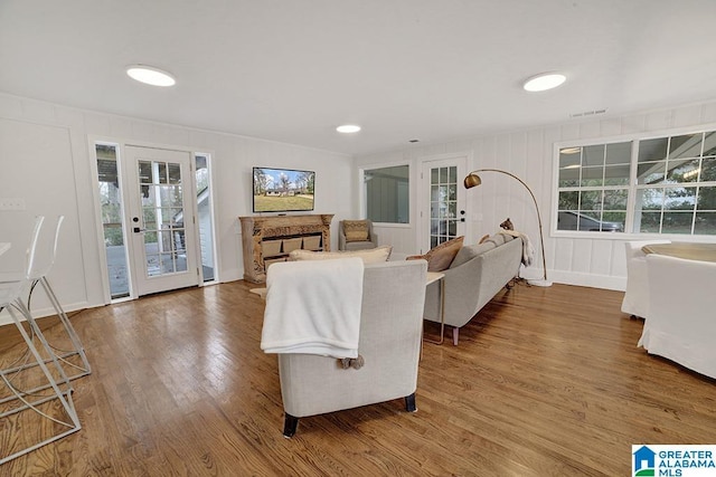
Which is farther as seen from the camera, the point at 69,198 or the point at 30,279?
the point at 69,198

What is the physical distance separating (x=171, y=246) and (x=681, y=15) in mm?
5276

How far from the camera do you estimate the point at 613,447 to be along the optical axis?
1.40 m

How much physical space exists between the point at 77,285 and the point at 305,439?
11.5ft

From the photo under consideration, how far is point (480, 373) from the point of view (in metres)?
2.04

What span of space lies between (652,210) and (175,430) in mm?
5341

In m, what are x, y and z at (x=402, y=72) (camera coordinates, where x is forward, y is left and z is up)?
(2.47, -0.37, 1.38)

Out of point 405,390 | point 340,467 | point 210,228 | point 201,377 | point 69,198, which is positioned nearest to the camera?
point 340,467

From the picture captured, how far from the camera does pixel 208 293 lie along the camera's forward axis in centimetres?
405

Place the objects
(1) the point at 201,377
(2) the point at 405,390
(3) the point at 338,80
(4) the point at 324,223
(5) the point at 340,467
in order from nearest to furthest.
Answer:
(5) the point at 340,467 → (2) the point at 405,390 → (1) the point at 201,377 → (3) the point at 338,80 → (4) the point at 324,223

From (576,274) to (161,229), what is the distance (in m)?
5.77

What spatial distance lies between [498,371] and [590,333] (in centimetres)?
123

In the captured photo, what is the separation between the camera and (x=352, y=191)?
21.8 ft

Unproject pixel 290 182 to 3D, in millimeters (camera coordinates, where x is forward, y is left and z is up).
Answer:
(5246, 1194, 987)

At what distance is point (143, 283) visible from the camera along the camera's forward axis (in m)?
3.86

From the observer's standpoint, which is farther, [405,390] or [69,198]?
[69,198]

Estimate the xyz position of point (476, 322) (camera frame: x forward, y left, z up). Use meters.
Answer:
(2.96, -1.17, -0.83)

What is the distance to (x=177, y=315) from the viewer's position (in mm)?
3229

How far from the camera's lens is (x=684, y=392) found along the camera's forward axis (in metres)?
1.80

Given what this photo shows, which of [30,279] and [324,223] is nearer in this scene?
[30,279]

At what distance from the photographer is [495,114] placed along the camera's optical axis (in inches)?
144

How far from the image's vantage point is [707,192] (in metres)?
3.42

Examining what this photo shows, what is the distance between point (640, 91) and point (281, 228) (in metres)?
4.67
